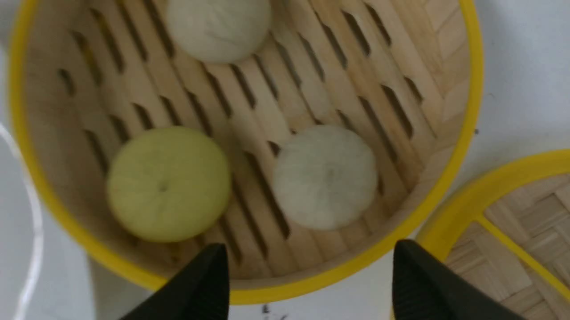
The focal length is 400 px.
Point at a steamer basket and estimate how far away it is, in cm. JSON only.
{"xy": [367, 66], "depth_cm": 23.6}
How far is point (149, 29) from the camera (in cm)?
23.1
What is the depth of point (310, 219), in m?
0.198
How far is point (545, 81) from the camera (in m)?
0.271
